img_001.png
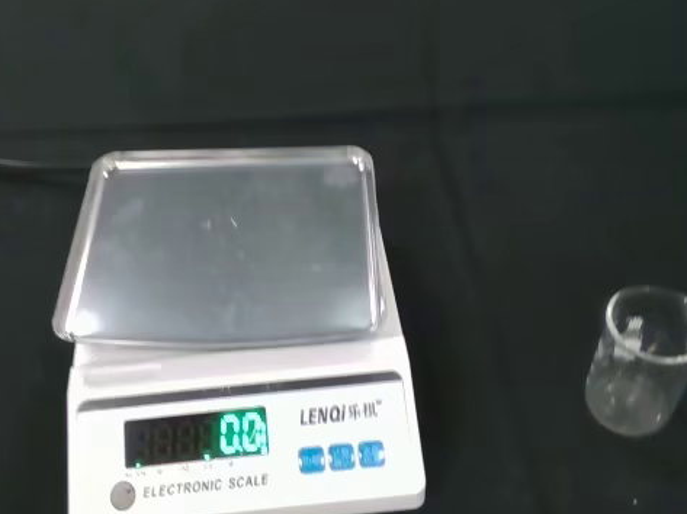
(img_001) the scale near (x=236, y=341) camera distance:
482 mm.
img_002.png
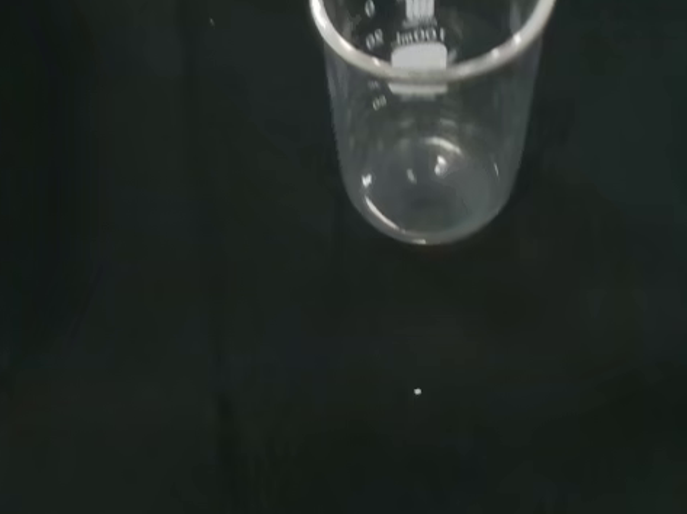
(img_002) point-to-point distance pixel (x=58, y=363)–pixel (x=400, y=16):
127 mm.
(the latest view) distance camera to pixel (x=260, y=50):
284 mm.
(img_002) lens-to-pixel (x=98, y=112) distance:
275 mm.
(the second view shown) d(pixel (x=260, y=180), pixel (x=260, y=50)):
51 mm.
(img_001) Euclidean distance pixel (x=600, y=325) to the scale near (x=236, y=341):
243 mm.
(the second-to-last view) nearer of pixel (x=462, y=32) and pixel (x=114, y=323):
Pixel (x=114, y=323).
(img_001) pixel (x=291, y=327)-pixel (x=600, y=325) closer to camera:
Pixel (x=291, y=327).
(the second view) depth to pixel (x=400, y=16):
222 mm.
